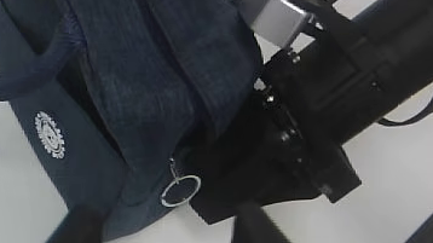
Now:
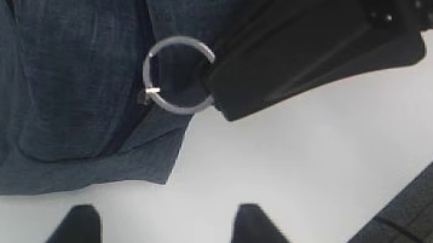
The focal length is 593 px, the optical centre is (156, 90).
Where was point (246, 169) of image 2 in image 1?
hidden
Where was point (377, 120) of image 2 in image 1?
[375, 179]
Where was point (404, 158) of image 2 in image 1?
[403, 215]
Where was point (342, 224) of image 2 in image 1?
out of view
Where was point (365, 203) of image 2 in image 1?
out of view
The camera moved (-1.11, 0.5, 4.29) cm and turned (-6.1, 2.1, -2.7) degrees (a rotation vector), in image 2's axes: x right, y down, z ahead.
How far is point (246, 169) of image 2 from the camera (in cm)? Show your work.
Match in image 1: hidden, so can't triangulate
Depth ≈ 42.2 cm
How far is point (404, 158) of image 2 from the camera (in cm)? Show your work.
Match in image 1: (403, 215)
Lens distortion: small
Without the rotation = (403, 215) rotated by (6.1, -2.1, 2.7) degrees = (369, 160)
Parallax in x = 369 - 404 = -35 px
Pixels from centre = 369 - 156 = 213 px
Depth = (focal length * move right - pixels from centre * move ahead) / parallax = (593 * (-1.11) - 213 * 4.29) / (-35) = (-658.23 - 913.77) / (-35) = -1572 / (-35) = 44.9 cm
